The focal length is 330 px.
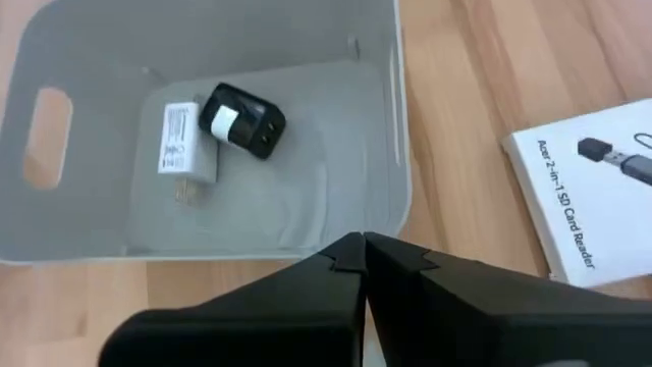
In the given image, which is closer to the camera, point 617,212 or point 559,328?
point 559,328

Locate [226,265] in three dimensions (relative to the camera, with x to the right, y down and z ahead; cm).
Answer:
(-6.2, 4.8, 20.1)

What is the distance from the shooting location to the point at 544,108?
7.45 inches

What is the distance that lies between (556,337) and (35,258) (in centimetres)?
22.2

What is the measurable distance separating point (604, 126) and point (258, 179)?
0.19 meters

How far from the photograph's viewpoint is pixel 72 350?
0.21 metres

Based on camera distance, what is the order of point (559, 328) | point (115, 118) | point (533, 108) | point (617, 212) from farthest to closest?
point (115, 118), point (533, 108), point (617, 212), point (559, 328)

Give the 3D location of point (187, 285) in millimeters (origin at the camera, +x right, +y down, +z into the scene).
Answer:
(-88, 61, 204)

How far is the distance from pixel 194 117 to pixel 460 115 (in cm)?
15.9

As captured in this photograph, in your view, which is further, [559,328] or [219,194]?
[219,194]

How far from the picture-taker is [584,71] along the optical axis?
0.19m

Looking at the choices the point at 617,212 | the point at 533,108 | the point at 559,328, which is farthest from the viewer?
the point at 533,108

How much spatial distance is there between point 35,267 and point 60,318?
0.04 metres

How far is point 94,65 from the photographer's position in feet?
0.66

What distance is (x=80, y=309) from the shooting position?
0.22 metres

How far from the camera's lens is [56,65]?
185mm

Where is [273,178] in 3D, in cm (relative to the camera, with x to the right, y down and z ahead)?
(-3.5, -0.5, 21.0)

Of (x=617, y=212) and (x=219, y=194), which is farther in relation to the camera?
(x=219, y=194)

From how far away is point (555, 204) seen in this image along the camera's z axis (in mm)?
163

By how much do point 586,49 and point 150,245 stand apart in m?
0.29

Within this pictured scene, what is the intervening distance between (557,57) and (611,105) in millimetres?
40

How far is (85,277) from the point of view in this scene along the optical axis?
220 millimetres

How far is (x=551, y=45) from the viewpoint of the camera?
7.71 inches
